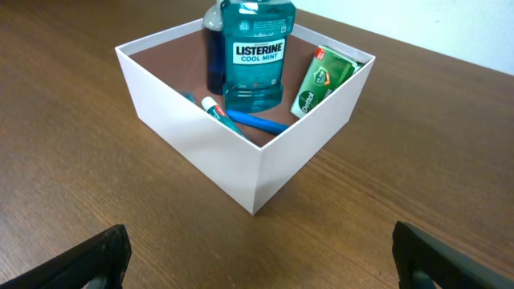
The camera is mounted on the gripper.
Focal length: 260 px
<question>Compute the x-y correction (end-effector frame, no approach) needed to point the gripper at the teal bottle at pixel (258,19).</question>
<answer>Right: 0.1 inches and up: 3.0 inches</answer>
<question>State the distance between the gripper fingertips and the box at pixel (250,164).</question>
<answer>3.9 inches</answer>
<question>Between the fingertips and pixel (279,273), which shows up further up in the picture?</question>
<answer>The fingertips</answer>
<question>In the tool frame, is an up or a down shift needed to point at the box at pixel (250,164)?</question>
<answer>Down</answer>
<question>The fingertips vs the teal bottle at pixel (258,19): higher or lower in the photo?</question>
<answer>Lower</answer>
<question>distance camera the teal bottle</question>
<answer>10.0 inches</answer>
